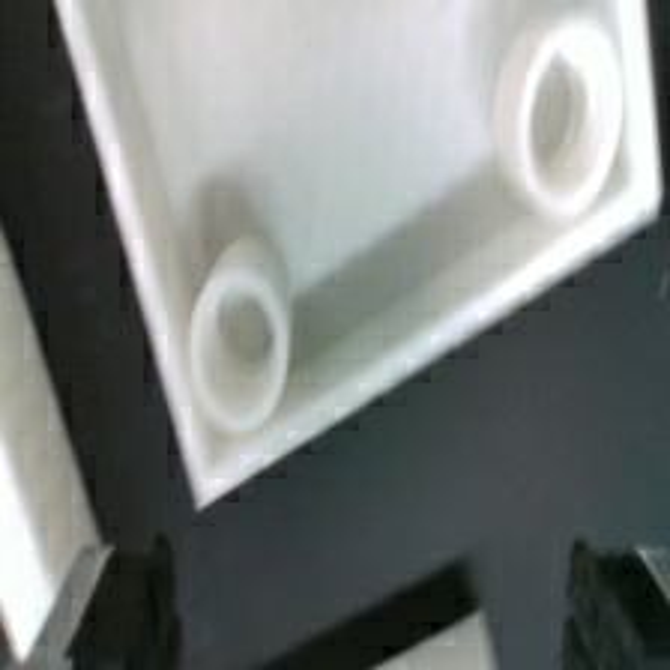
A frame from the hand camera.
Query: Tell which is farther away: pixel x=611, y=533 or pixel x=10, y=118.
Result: Pixel x=611, y=533
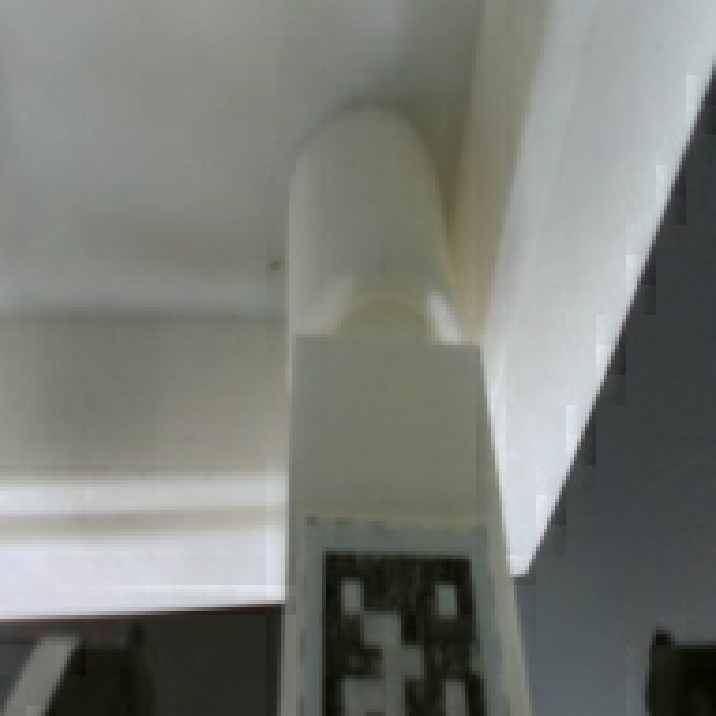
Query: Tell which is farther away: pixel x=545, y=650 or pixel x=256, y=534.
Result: Pixel x=545, y=650
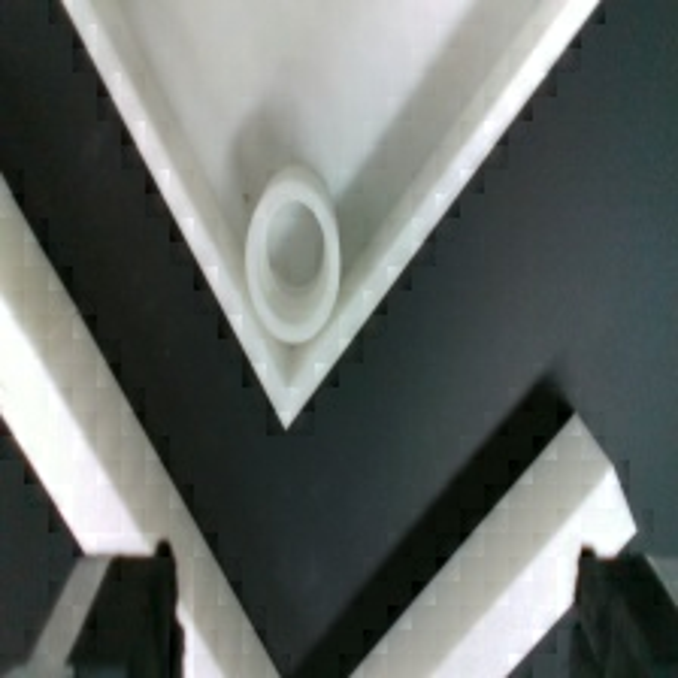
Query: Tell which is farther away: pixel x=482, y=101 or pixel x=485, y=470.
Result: Pixel x=485, y=470
